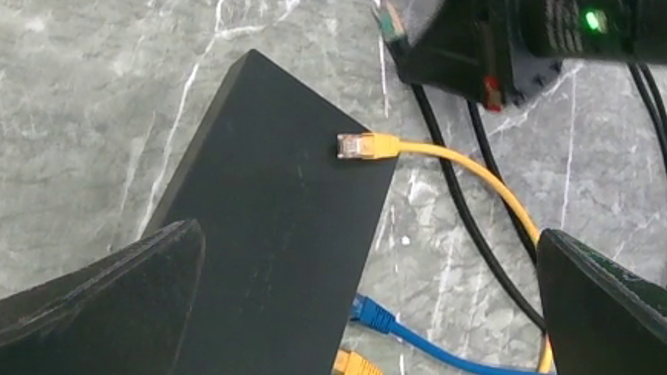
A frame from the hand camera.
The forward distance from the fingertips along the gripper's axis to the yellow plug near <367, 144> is 0.12 m.
